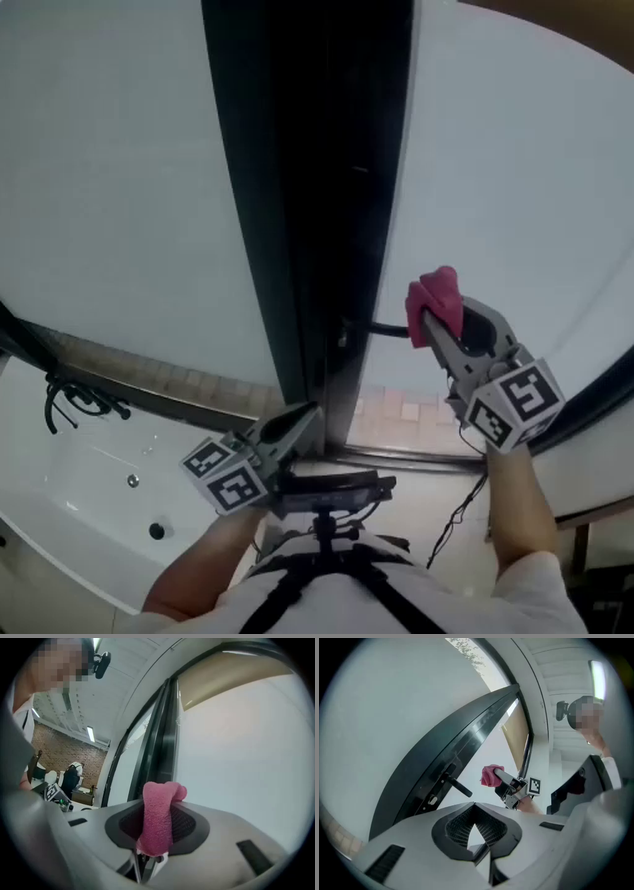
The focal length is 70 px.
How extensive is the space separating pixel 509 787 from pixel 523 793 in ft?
0.17

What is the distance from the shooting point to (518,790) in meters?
0.24

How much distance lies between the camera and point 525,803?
22.4 centimetres

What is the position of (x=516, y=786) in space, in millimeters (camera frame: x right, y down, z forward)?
(143, 90, 247)

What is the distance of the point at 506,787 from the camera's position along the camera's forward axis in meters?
0.27

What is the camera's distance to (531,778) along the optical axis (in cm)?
23.0

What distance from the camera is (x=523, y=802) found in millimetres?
226

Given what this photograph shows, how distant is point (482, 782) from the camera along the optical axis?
29.8 centimetres

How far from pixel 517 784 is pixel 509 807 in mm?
90

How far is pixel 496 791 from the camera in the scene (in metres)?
0.29

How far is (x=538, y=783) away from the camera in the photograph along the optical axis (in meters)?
0.22

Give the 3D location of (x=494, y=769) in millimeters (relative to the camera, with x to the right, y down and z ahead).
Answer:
(67, 30, 280)

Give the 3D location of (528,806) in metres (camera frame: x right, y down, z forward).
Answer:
(0.190, 0.167, 0.220)

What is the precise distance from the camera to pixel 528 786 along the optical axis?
0.727 feet
